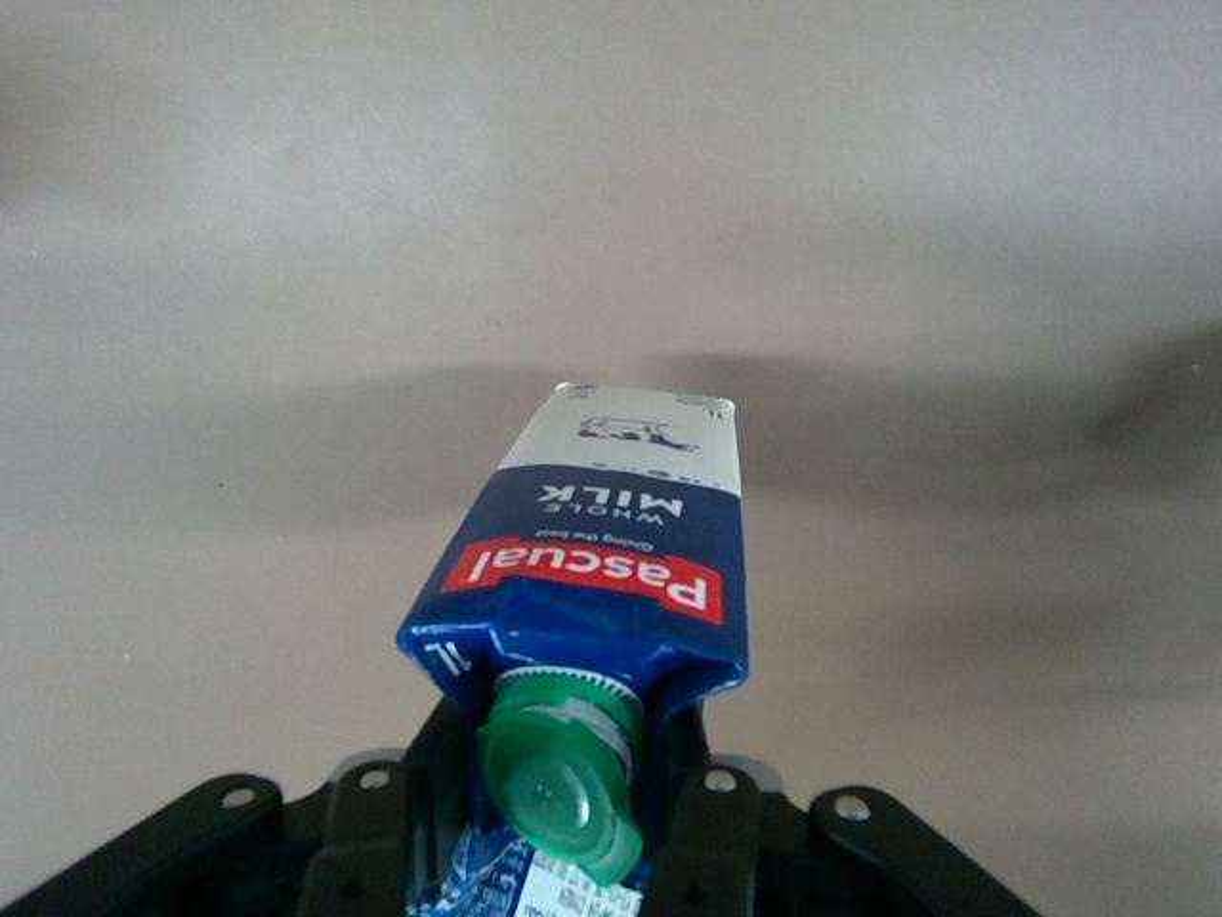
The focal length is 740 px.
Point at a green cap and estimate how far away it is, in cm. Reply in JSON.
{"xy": [558, 740], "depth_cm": 12.4}
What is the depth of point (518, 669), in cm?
13.6
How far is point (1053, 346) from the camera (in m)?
0.416
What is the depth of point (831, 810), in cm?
10.7
